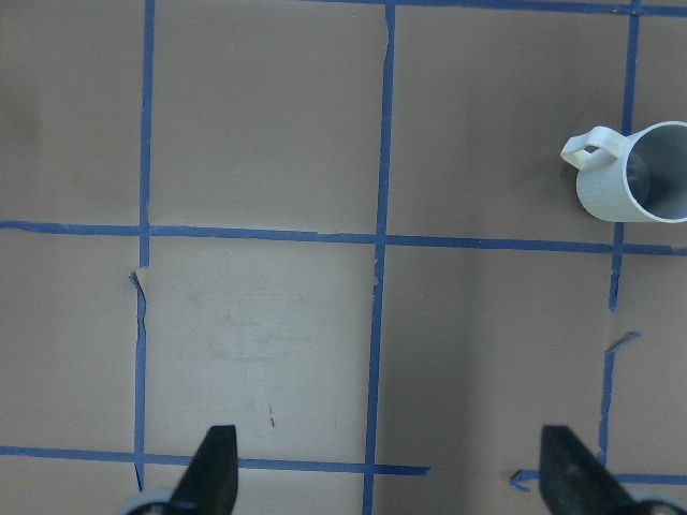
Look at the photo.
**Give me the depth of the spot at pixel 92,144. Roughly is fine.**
~50 centimetres

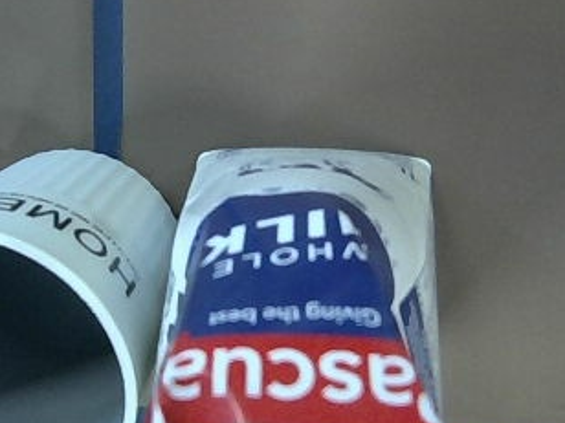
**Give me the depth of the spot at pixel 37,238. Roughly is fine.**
~20 centimetres

